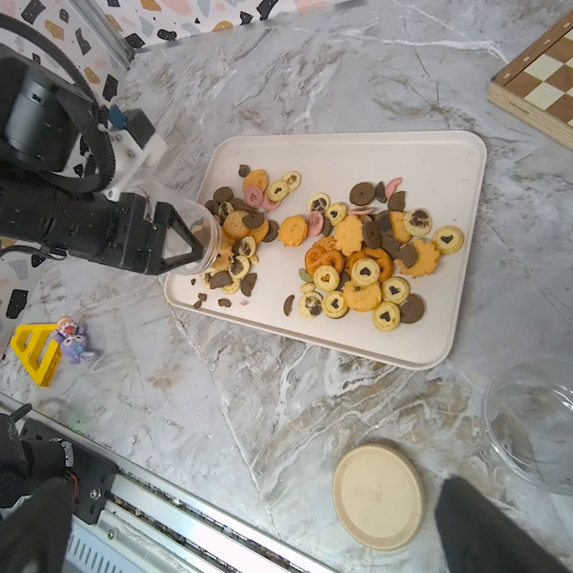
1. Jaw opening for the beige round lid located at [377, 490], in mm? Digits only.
82
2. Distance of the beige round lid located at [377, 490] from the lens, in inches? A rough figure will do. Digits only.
14
